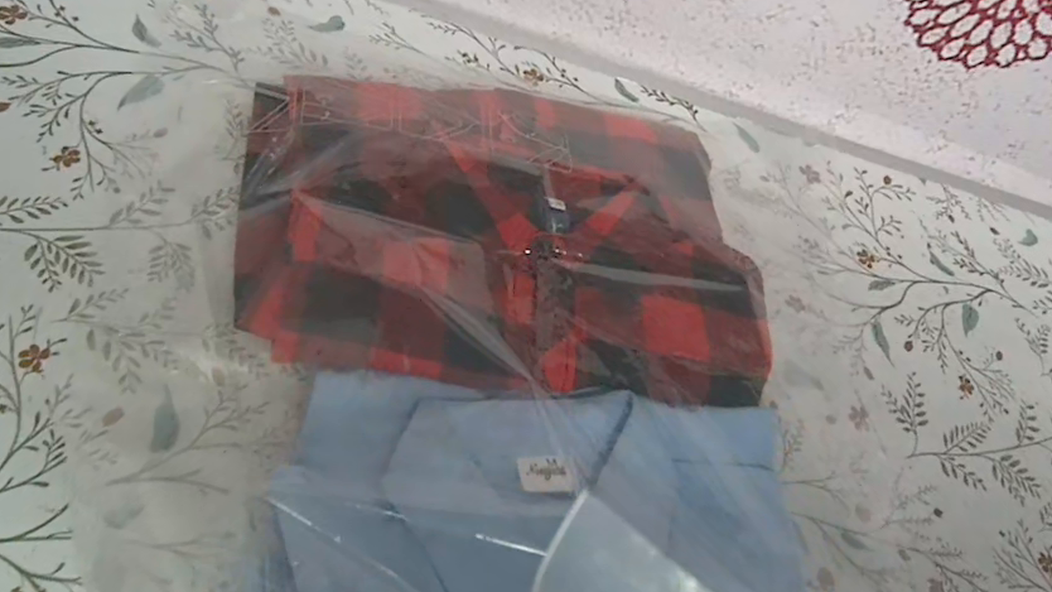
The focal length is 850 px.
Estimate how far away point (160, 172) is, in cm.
47.8
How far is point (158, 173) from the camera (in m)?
0.477
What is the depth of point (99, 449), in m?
0.390
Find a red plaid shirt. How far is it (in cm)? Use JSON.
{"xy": [477, 237], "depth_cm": 50.2}
